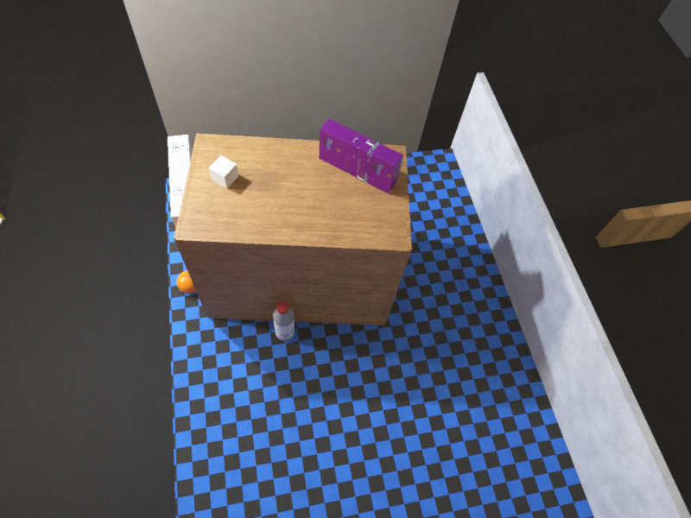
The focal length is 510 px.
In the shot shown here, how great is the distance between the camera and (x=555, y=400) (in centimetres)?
132.3

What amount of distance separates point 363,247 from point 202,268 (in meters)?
0.374

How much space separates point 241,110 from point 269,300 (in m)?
0.846

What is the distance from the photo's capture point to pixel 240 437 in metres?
1.258

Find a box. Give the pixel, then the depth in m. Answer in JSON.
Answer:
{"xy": [359, 155], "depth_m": 1.101}

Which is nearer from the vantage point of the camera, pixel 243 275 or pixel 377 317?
pixel 243 275

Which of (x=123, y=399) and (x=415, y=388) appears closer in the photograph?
(x=415, y=388)

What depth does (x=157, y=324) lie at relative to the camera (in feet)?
6.637

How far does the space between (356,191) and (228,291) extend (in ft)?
1.325

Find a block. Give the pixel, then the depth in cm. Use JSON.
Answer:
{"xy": [224, 172], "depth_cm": 109.7}

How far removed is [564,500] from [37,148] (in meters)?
2.551

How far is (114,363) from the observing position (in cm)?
193.4

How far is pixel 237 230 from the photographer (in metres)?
1.075

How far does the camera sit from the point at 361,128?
6.652 ft

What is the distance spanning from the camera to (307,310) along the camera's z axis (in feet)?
4.433

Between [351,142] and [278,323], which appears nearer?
[351,142]

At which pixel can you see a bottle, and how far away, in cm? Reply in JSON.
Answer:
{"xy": [283, 321], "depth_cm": 128.2}

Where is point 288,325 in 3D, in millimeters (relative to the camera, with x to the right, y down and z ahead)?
(-146, 170, 1304)

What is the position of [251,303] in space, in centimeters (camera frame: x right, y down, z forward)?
(-24.1, 11.4, 131.9)

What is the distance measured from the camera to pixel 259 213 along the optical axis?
1101mm
